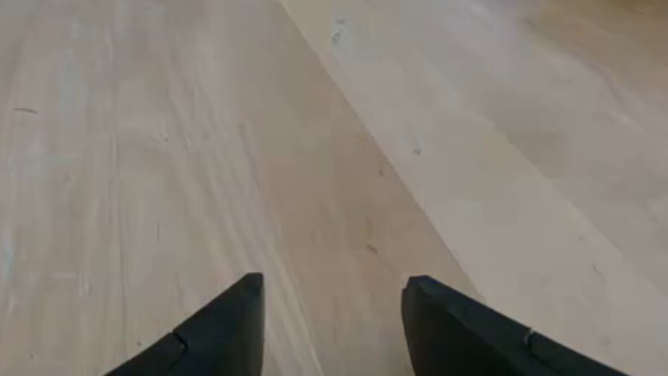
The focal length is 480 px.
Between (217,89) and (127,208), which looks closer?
(127,208)

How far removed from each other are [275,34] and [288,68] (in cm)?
3.3

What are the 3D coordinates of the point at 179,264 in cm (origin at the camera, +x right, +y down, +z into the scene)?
(-4.5, 2.2, 13.6)

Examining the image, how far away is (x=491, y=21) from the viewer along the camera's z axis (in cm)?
25.8

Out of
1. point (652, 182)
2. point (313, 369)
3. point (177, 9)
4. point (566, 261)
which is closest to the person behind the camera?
point (313, 369)

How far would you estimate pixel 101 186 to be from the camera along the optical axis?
0.16m

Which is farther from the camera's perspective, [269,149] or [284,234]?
[269,149]

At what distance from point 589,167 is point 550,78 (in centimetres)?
5.9

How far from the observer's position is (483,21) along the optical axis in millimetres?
258

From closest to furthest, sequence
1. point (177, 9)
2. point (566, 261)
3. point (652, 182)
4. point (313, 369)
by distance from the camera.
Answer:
point (313, 369)
point (566, 261)
point (652, 182)
point (177, 9)

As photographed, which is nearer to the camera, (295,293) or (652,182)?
(295,293)

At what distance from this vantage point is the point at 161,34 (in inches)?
9.42

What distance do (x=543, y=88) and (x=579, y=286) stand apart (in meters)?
0.10

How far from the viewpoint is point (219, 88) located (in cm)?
20.2

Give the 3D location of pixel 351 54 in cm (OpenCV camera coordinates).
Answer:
(0.7, -6.1, 22.7)

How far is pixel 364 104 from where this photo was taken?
0.653 ft

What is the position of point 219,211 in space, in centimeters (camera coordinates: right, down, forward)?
(-3.7, 0.8, 15.2)

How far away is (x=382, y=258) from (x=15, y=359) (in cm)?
10.2

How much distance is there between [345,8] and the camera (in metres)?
0.26

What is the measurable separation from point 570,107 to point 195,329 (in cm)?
18.2

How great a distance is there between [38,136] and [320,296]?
0.13 metres

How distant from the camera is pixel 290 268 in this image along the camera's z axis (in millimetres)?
137

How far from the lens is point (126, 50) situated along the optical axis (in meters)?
0.23
